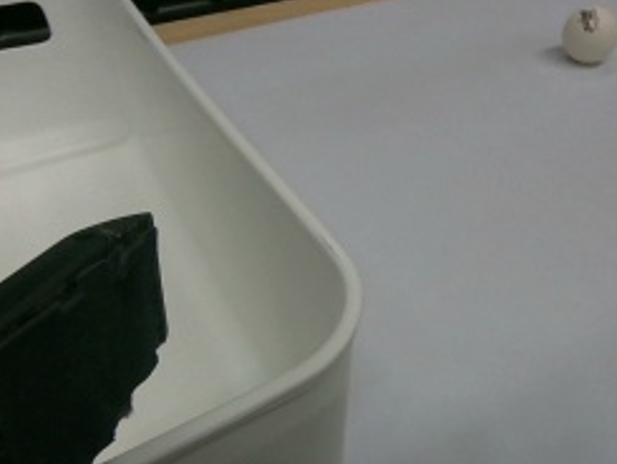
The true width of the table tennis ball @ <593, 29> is 3.8 centimetres.
